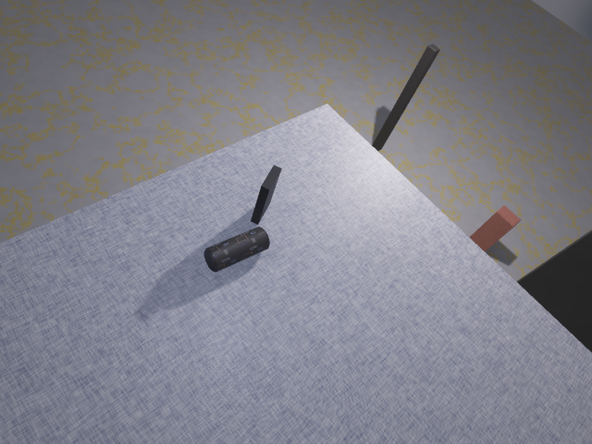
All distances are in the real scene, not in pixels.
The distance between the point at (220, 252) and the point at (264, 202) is 14 cm.
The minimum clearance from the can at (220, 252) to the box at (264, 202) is 3 cm.
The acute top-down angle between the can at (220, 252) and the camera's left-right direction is 34 degrees.
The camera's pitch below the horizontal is 52 degrees.
